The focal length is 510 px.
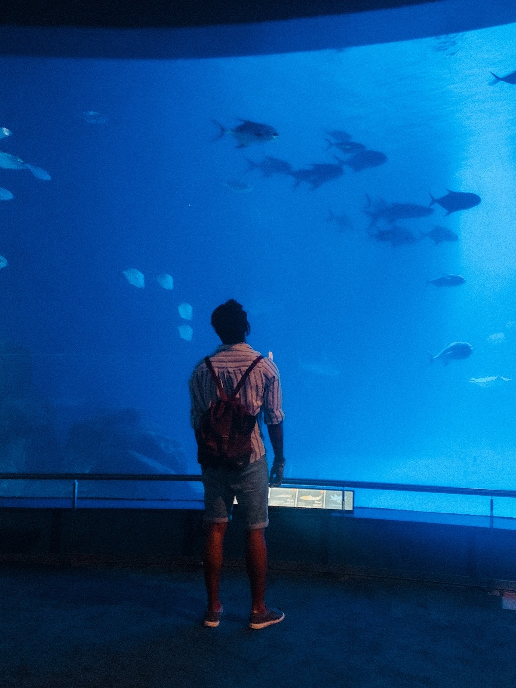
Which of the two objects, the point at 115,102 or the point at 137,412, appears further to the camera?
the point at 115,102

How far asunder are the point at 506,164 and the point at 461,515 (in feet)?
197

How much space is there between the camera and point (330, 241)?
212ft

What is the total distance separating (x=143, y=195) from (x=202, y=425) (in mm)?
52994

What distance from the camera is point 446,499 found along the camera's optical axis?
3388cm

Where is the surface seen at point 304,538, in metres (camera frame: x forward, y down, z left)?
(3.35, 1.28, -0.30)

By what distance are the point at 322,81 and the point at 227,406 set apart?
53558 millimetres

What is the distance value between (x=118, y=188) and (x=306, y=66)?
20898mm

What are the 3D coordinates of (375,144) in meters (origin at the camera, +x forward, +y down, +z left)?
(42.78, -16.76, -9.83)

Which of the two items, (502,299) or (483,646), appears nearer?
(483,646)

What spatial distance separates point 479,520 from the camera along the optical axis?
324 cm

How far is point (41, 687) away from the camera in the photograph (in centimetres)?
182

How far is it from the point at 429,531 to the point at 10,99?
146 ft

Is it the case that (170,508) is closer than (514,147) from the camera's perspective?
Yes

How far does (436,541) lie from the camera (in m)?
3.21

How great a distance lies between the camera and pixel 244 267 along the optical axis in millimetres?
61375

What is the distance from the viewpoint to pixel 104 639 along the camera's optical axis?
7.36ft

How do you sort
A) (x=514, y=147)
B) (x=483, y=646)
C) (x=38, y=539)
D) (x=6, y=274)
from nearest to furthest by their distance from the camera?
(x=483, y=646)
(x=38, y=539)
(x=6, y=274)
(x=514, y=147)

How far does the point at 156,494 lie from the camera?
25359mm

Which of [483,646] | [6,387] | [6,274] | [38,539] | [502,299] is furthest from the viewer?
[502,299]

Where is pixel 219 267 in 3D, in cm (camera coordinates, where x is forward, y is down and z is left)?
(5872, -884, 438)

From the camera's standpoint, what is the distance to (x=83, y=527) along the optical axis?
3480mm

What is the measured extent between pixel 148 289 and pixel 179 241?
12.3 metres
